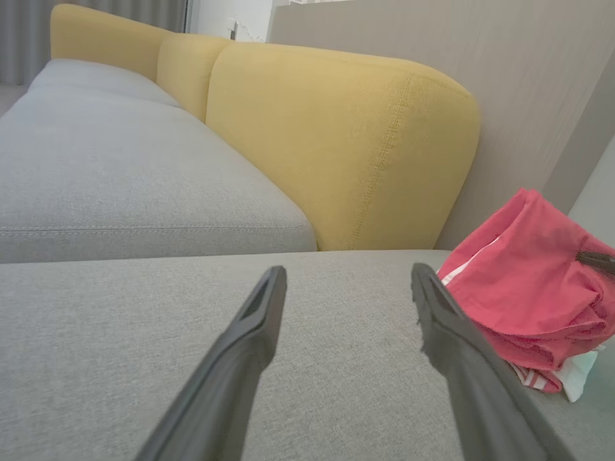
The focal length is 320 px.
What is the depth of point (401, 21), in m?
0.917
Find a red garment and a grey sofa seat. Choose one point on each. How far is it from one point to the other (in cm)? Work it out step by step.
Red garment: at (546, 307), depth ≈ 29.0 cm
Grey sofa seat: at (71, 341), depth ≈ 20.1 cm
Difference across the image ≈ 36.6 cm
Depth difference = 29.0 - 20.1 = 8.9 cm
Total distance = √(difference across the image² + depth difference²) = √(36.6² + 8.9²) = 37.7 cm
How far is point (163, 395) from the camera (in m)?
0.185
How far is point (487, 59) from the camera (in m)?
0.724
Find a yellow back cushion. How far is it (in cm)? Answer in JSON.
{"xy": [353, 125], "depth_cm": 61.2}
